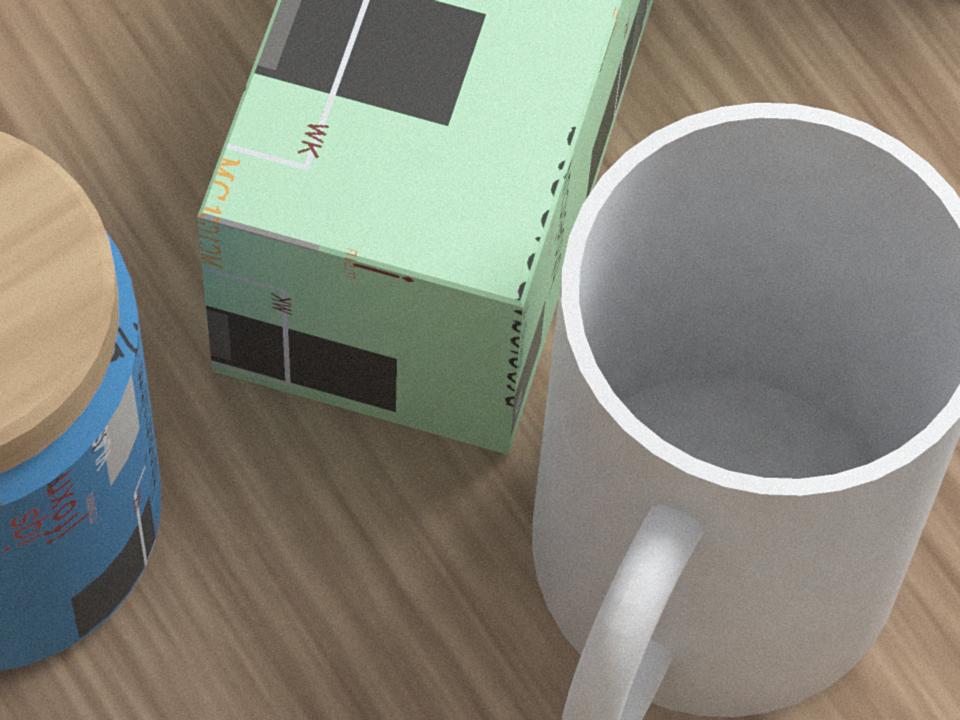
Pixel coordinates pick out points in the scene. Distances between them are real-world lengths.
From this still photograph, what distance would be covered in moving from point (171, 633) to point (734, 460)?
0.120 metres

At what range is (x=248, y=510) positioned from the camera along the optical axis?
27.53 inches

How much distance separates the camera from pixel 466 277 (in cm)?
64.4

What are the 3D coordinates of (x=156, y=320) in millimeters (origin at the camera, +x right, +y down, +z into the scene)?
(-67, -8, 717)

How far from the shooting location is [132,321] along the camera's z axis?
621 millimetres

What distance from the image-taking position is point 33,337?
598 millimetres

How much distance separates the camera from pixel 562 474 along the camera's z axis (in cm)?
63.3

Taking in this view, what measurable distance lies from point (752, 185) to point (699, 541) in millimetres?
71

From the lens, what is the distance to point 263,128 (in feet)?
2.151

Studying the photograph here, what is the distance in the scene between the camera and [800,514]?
1.929 ft

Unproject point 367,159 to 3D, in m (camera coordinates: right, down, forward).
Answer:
(-0.021, -0.038, 0.653)

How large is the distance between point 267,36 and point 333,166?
0.031 meters

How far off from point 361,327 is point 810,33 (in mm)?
140

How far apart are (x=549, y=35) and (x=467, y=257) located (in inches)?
2.00

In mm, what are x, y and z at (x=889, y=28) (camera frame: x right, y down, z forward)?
(89, -72, 752)

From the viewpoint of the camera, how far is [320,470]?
0.704 meters

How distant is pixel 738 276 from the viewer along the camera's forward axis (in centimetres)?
66.8

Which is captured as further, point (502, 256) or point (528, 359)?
point (528, 359)

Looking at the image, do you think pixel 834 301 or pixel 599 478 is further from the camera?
pixel 834 301

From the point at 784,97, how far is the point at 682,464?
181 mm

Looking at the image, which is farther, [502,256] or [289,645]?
[289,645]
